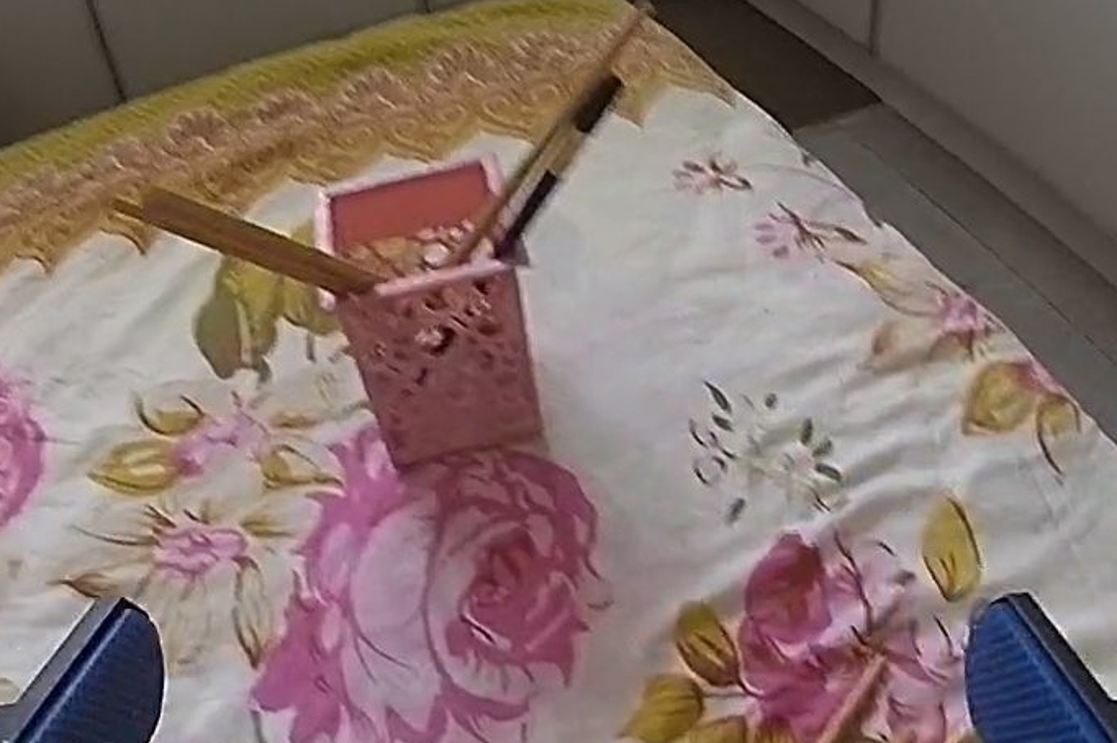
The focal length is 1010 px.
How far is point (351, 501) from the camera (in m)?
0.420
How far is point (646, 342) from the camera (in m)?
0.473
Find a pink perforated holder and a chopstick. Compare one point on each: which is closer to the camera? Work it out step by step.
Pink perforated holder: pixel (438, 344), depth ~ 39.6 cm
Chopstick: pixel (164, 211), depth ~ 26.9 cm
Compare the depths: 26.9 < 39.6
Closer to the camera: chopstick
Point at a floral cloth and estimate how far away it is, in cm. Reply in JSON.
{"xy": [474, 712], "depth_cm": 34.3}
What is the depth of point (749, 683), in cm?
34.1
